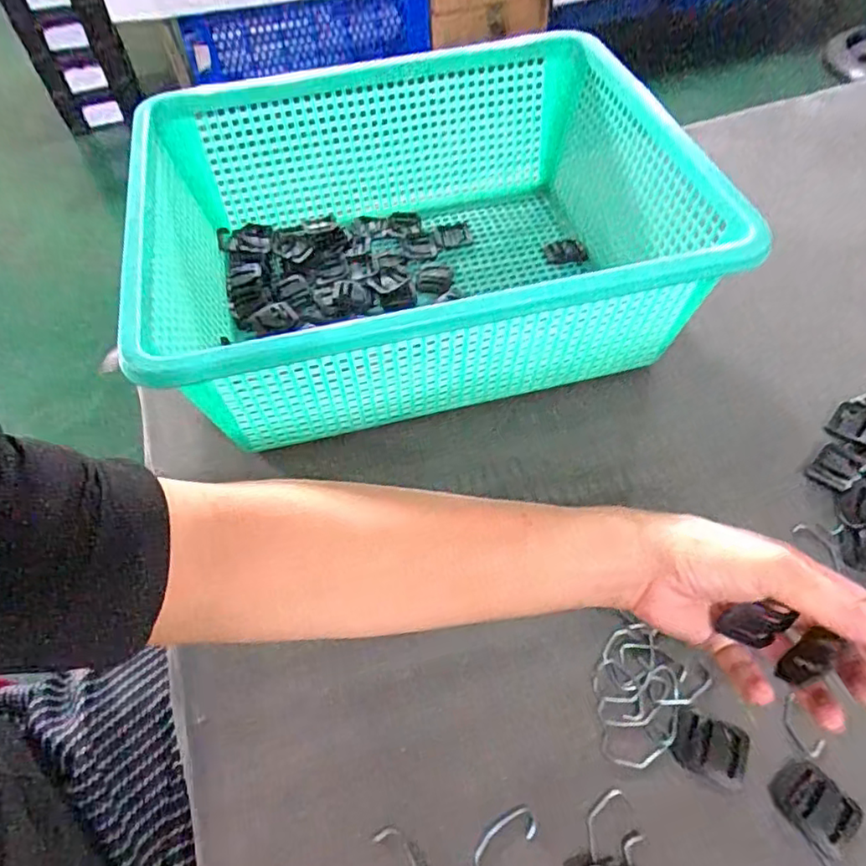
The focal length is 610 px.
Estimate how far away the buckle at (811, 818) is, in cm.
30.0
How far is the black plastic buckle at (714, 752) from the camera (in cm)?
31.6
